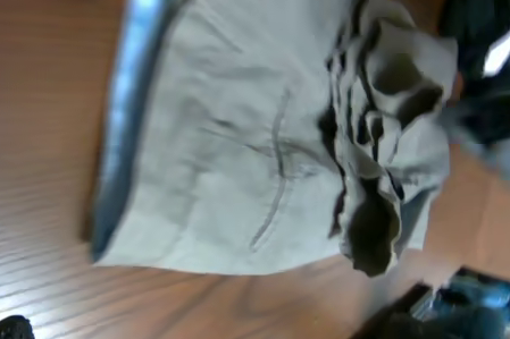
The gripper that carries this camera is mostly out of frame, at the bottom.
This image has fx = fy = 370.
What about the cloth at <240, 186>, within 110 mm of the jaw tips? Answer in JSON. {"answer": false}
